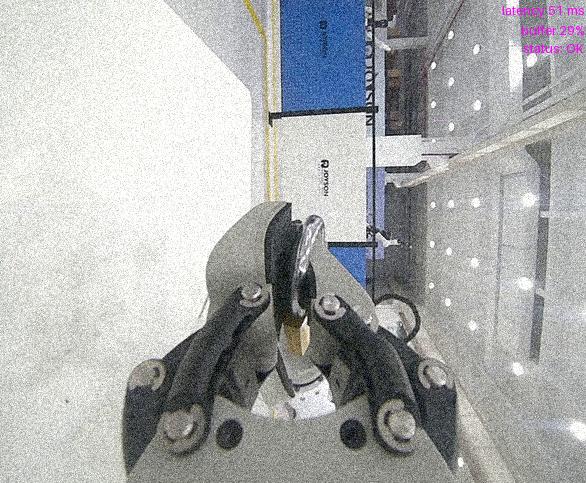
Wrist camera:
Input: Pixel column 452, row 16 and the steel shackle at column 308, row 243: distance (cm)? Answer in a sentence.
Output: I get 627.1 cm.
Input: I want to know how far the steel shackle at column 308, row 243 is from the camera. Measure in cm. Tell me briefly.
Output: Around 11.4 cm.
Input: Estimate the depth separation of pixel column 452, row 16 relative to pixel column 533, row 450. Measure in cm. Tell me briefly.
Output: 81.8 cm, approximately.
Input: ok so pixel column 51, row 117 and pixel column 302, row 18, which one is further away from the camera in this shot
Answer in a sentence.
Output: I think pixel column 302, row 18.
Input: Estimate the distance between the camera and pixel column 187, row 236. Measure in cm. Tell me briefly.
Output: Roughly 42.8 cm.
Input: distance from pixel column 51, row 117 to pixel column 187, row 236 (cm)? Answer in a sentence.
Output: The distance is about 23.0 cm.
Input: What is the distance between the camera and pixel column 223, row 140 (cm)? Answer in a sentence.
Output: It's roughly 52.9 cm from the lens.
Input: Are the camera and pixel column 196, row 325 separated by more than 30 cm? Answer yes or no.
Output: Yes.
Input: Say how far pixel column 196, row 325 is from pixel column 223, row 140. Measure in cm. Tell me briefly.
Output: About 32.4 cm apart.
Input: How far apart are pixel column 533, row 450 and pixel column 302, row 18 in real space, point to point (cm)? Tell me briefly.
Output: Best guess: 601.6 cm.
